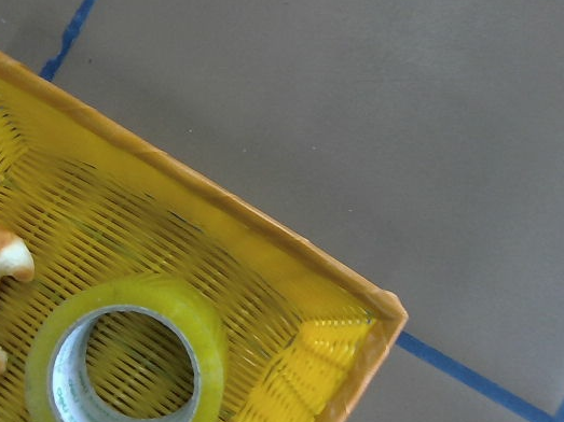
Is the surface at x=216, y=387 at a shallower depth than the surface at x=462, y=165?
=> yes
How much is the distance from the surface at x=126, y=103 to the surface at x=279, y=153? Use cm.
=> roughly 10.8 centimetres
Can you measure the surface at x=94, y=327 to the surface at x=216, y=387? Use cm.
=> roughly 9.8 centimetres
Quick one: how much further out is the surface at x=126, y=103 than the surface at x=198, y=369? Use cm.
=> roughly 6.7 centimetres
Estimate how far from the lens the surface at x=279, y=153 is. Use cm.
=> roughly 33.1 centimetres
